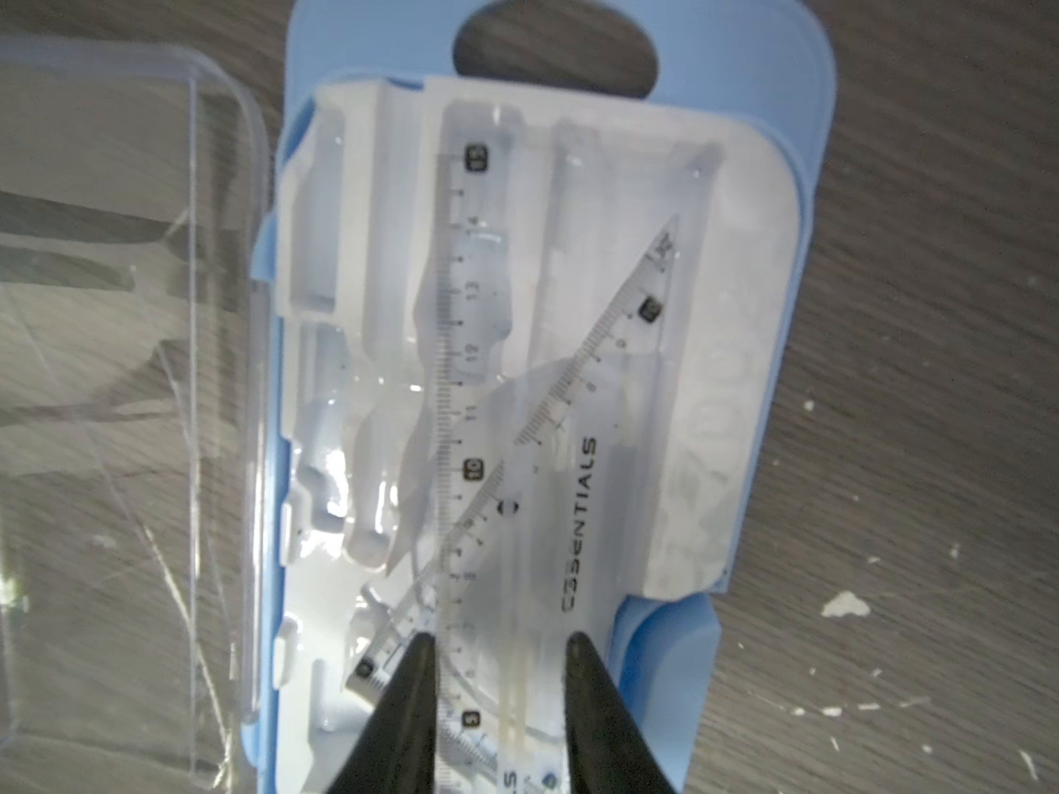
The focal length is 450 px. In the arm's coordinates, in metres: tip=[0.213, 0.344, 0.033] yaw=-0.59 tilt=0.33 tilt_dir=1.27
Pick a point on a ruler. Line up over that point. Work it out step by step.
Ruler: at (492, 746)
Going straight down, the gripper lands at: (519, 654)
Gap right in the picture: about -0.006 m
Gap up in the picture: about -0.021 m
Picture right, in the arm's axes = (cos(yaw), sin(yaw)) = (cos(-0.59), sin(-0.59)) = (0.831, -0.556)
Picture up, in the arm's axes = (-sin(yaw), cos(yaw)) = (0.556, 0.831)
Move = gap right * picture right + gap up * picture up = -0.006 * (0.831, -0.556) + (-0.021) * (0.556, 0.831) = (-0.017, -0.014) m
New position = tip + move = (0.213, 0.344) + (-0.017, -0.014) = (0.196, 0.330) m
Length of the move = sqrt((-0.017)^2 + (-0.014)^2) = 0.022 m
Lined up before the move (within 0.02 m)? 0.022 >= 0.02, so no
